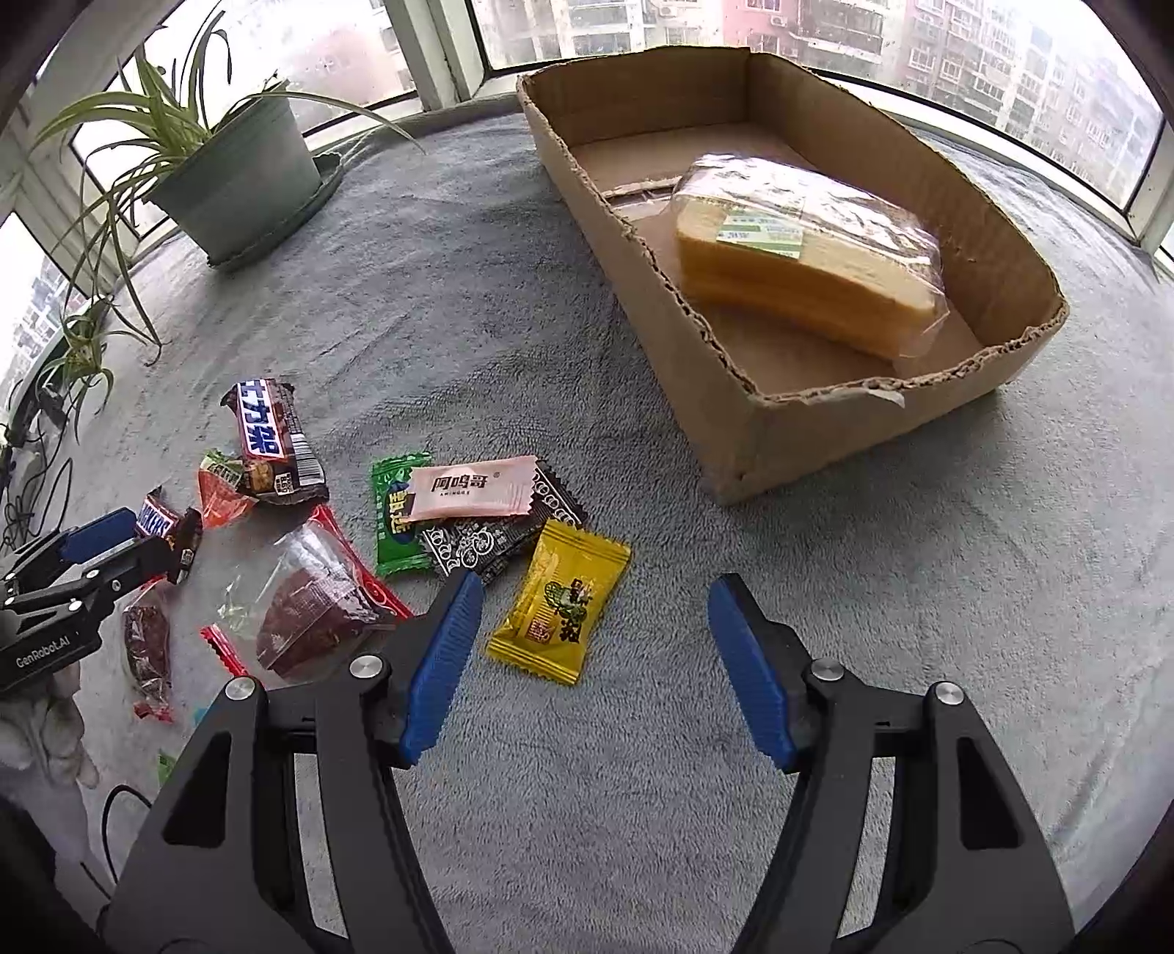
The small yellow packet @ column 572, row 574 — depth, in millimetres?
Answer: 131 mm
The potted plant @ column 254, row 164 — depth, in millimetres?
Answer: 202 mm
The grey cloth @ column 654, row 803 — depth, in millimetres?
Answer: 104 mm
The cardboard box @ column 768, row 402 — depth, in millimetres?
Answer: 83 mm
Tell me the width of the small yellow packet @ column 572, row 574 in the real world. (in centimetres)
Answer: 2.4 cm
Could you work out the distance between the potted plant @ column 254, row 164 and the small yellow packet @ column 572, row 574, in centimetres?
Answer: 35.0 cm
